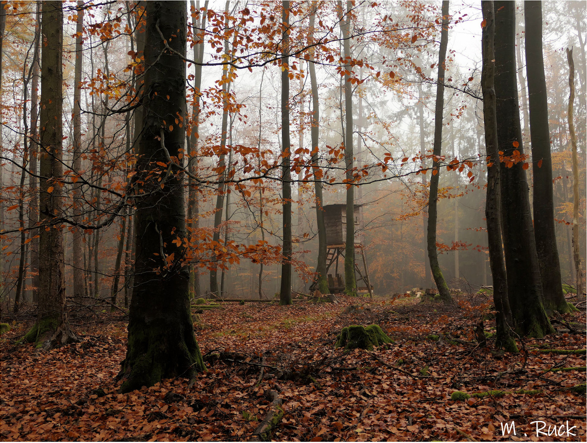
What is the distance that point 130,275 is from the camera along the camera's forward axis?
12.3ft

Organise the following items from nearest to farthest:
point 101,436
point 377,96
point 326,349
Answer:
point 101,436 → point 326,349 → point 377,96

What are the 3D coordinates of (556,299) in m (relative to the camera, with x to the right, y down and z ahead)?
(5.32, 1.57, 6.98)

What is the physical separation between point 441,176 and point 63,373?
2846cm

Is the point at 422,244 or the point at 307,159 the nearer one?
the point at 307,159

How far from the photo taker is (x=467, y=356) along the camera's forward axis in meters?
5.01

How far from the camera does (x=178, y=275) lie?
4269 mm

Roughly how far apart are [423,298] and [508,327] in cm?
792

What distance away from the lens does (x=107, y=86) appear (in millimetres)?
5377

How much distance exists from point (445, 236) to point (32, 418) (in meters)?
31.9

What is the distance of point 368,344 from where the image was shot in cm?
581

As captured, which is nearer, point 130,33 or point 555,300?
point 130,33

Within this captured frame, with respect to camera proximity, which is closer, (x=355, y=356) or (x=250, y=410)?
(x=250, y=410)

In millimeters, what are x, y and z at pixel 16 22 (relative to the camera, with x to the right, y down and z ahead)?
(-8892, -6388, 11036)

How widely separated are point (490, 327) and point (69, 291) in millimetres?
32445

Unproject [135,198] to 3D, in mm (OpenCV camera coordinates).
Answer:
(-1851, -265, 4025)

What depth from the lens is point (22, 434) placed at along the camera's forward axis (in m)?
3.21

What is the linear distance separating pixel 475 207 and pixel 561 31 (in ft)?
44.5

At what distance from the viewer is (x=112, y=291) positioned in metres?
9.34

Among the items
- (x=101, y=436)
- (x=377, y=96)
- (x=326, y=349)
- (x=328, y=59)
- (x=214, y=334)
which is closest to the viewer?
(x=101, y=436)

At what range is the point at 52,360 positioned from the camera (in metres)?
5.89

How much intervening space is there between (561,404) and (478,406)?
0.72 m

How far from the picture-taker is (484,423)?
3047mm
